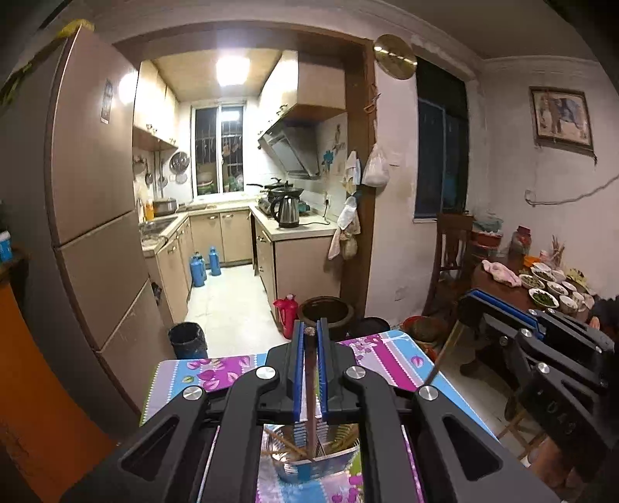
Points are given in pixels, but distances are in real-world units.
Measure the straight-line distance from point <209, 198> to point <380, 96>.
2.68 metres

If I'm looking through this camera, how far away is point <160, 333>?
1.05 metres

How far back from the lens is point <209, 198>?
3.08 metres

